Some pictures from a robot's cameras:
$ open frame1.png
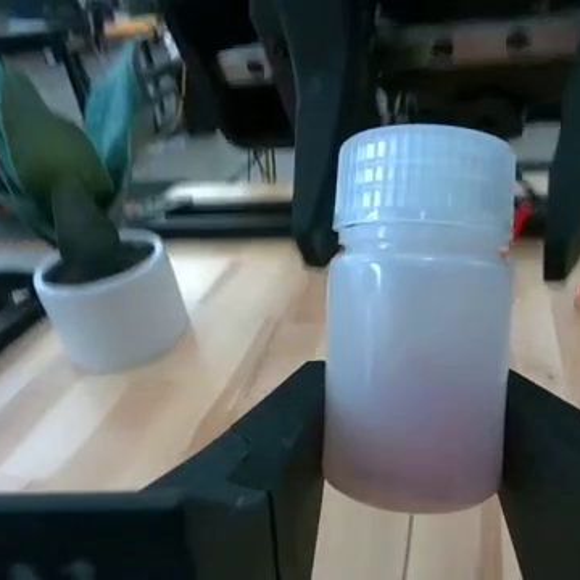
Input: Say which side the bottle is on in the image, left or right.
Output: right
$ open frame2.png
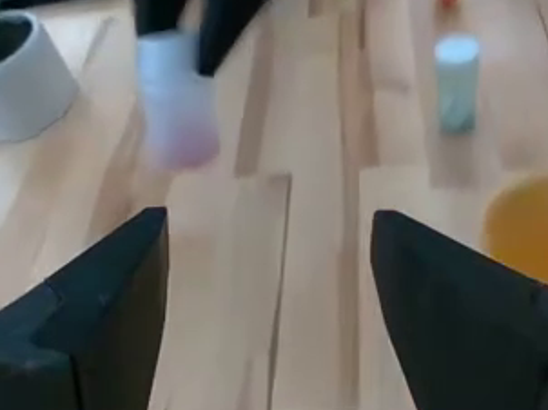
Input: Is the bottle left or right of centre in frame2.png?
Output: left
